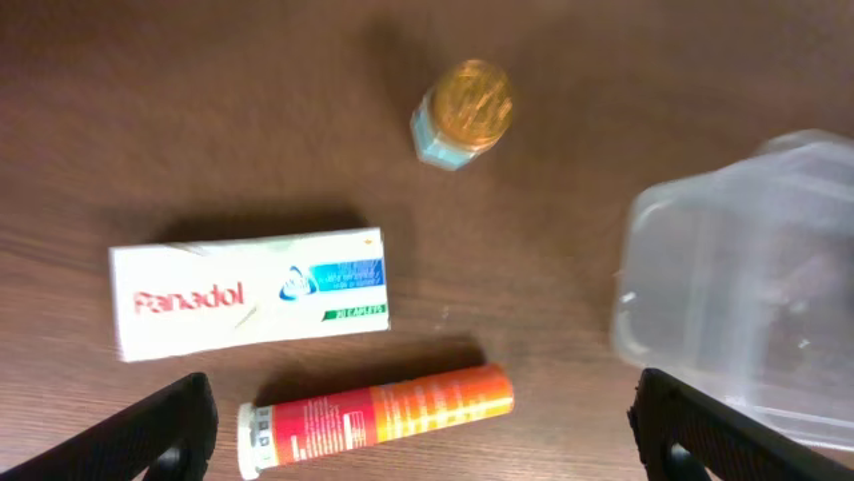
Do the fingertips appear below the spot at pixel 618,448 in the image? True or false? false
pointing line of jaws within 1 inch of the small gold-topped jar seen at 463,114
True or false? false
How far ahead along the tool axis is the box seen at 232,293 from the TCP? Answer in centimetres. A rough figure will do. 10 centimetres
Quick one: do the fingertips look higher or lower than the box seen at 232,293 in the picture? lower
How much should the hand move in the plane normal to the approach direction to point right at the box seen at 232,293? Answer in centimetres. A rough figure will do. left: 9 centimetres, down: 4 centimetres
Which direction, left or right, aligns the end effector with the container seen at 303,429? left
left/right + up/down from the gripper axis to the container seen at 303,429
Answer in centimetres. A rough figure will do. left: 6 centimetres, down: 10 centimetres
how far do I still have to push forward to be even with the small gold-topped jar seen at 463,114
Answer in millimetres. 138 millimetres
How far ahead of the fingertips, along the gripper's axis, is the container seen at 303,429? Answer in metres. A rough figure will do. 0.07 metres
